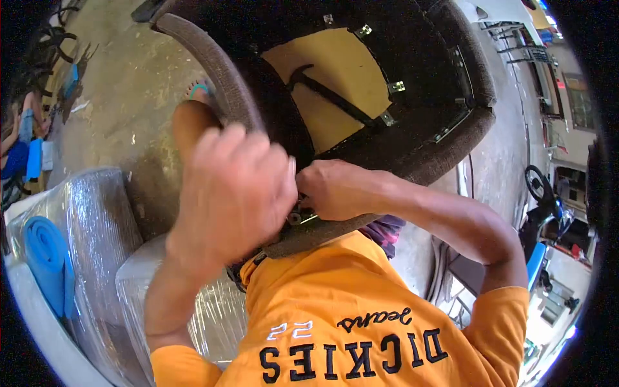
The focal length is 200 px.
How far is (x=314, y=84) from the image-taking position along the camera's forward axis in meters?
0.52

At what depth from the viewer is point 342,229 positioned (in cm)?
27.3

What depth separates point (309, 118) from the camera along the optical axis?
558 millimetres

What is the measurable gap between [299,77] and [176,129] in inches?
14.80

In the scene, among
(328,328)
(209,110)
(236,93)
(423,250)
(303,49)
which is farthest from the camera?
(423,250)

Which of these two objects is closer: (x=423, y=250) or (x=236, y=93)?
(x=236, y=93)

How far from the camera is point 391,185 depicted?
19.9cm

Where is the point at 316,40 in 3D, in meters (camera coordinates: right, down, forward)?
(0.047, -0.450, 0.468)

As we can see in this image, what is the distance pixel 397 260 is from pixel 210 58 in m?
1.33

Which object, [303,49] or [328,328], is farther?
[303,49]

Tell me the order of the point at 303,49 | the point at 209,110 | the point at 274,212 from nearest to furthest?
the point at 274,212
the point at 209,110
the point at 303,49

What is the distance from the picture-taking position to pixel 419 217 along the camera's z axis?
0.19 metres

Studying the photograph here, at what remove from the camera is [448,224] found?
17.2 cm

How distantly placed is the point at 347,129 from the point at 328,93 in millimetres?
118

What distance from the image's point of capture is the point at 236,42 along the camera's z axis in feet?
1.64

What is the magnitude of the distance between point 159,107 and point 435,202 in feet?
3.41

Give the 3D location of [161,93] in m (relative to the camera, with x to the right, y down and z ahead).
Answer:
(-0.666, -0.461, 0.685)

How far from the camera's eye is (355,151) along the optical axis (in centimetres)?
58.1

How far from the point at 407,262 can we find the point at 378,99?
1074 mm

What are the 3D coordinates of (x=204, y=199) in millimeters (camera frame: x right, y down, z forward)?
(-68, 7, 128)

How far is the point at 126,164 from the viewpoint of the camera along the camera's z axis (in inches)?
28.31

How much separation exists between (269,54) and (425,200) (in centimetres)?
58.7

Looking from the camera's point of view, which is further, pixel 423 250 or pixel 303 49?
pixel 423 250
